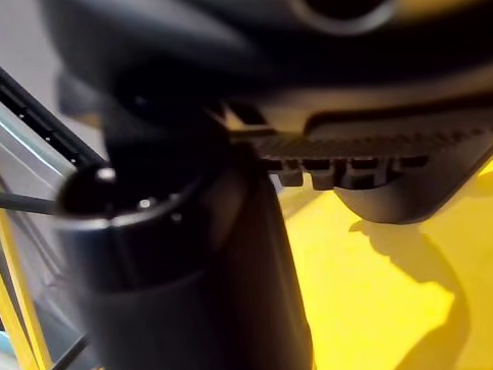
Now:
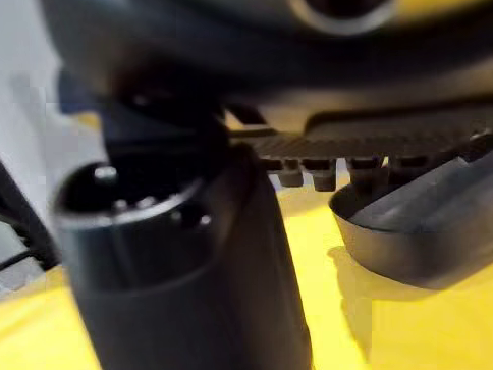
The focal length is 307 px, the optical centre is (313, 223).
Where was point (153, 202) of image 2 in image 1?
on the gripper
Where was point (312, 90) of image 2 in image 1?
on the gripper
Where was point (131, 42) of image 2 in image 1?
on the gripper
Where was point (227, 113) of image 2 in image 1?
on the gripper
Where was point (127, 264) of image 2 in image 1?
on the gripper
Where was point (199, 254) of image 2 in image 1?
on the gripper
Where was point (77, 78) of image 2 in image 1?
on the gripper
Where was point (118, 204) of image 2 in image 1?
on the gripper
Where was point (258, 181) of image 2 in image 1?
on the gripper
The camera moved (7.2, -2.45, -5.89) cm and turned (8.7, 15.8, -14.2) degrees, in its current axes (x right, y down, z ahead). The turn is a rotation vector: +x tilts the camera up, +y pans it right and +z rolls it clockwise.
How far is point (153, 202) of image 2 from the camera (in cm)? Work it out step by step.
In image 1: it moves with the camera, so can't triangulate
Depth by eye ≈ 4.5 cm
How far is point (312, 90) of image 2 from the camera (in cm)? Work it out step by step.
In image 1: it moves with the camera, so can't triangulate
Depth by eye ≈ 4.9 cm
